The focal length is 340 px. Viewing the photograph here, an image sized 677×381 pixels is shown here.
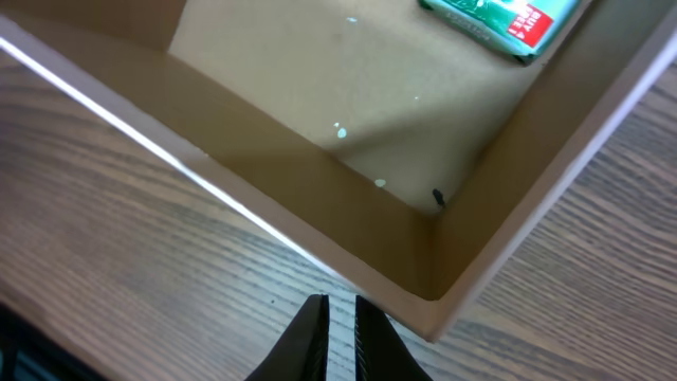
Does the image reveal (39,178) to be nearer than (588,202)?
No

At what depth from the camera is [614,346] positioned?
16.5 cm

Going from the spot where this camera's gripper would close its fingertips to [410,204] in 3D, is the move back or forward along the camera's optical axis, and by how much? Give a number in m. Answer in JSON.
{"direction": "forward", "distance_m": 0.084}

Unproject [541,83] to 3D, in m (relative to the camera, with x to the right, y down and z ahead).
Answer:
(0.090, -0.046, 0.148)

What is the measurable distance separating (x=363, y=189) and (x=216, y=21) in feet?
0.417

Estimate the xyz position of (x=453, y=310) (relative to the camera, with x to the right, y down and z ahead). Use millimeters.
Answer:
(29, 29, 83)

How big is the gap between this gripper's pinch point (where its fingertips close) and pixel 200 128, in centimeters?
7.5

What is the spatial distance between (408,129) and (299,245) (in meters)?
0.106

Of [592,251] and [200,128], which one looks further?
[592,251]

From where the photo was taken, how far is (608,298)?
0.533ft

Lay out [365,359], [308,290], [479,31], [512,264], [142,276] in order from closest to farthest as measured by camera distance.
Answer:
[365,359]
[479,31]
[512,264]
[308,290]
[142,276]

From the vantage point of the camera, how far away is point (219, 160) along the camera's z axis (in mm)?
101

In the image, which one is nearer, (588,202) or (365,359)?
(365,359)

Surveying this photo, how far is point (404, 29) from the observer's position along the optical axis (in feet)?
0.544

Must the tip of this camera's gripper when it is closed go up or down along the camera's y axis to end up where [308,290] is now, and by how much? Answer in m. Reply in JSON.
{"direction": "down", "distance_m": 0.026}

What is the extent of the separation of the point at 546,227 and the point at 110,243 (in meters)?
0.275

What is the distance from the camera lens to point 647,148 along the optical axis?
0.488 feet

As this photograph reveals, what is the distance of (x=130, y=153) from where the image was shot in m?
0.224

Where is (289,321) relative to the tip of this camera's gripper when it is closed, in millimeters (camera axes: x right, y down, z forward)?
(-29, 47, 118)

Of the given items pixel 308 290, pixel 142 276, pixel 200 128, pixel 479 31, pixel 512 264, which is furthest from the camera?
pixel 142 276

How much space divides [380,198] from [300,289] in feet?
0.266

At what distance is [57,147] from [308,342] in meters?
0.267

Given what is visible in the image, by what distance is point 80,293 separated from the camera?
260 millimetres

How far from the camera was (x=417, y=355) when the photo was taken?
19.4cm

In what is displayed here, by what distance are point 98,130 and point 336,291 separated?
0.190 m

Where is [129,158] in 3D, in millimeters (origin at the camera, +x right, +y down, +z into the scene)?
(-136, -20, 225)

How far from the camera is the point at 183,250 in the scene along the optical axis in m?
0.226
